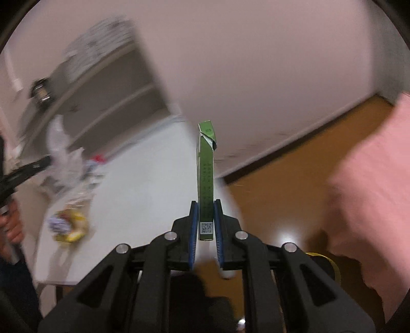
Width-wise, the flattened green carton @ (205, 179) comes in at 1.2 cm.
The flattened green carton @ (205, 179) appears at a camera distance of 11.3 cm.
